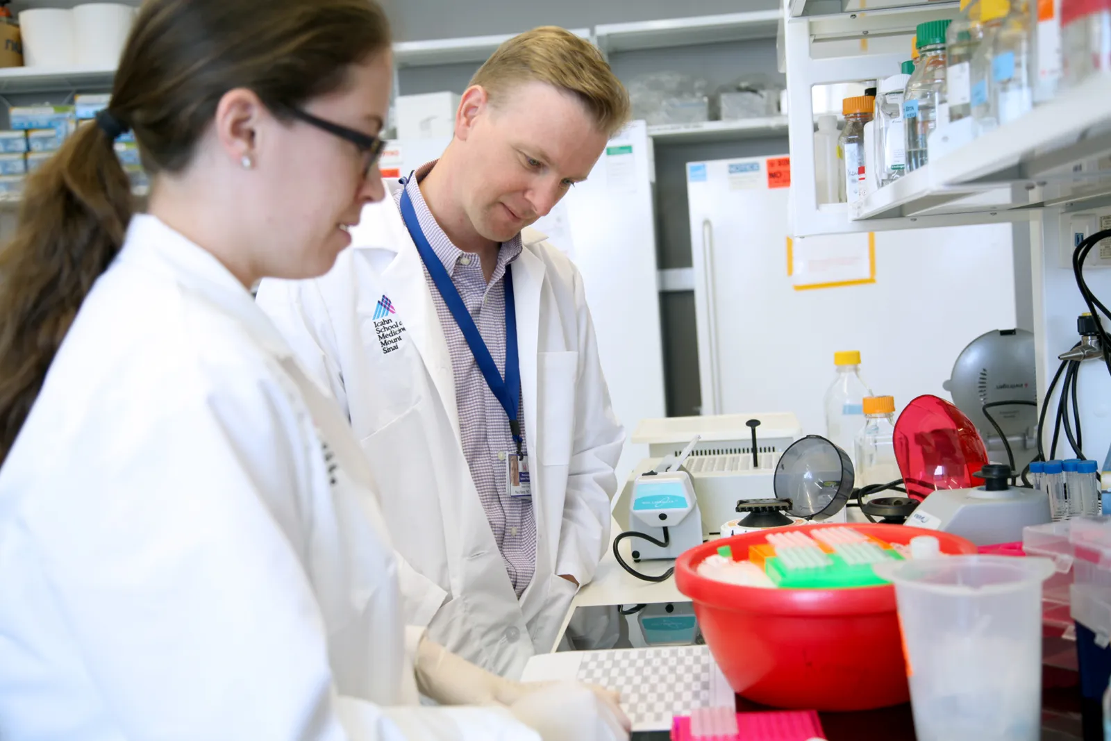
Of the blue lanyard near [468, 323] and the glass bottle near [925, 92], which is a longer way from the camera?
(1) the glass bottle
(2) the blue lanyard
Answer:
2
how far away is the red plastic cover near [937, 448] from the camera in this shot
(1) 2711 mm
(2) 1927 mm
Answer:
2
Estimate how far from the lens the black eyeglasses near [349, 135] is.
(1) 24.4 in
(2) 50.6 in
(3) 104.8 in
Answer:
2
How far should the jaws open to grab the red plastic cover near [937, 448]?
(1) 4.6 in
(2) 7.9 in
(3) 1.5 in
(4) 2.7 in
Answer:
1
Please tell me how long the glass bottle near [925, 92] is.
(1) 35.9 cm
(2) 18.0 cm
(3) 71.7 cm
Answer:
2
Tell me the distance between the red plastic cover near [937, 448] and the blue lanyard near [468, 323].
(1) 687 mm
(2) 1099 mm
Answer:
1
